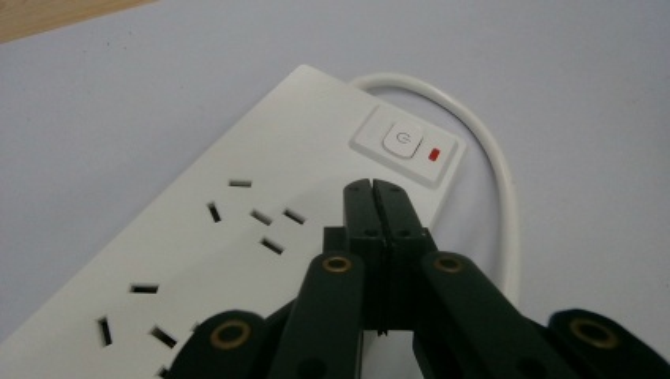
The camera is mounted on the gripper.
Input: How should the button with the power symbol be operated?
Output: Press it gently with closed fingertips.
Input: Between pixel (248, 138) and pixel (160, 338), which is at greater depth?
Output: pixel (248, 138)
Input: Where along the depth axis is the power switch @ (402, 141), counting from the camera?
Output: about 13.6 cm
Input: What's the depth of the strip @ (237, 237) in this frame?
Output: about 11.0 cm
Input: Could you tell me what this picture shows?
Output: A black robotic gripper is over a white power strip with a power button, a red indicator and a white cable, lying on a pale surface.
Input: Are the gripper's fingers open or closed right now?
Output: The gripper is closed.
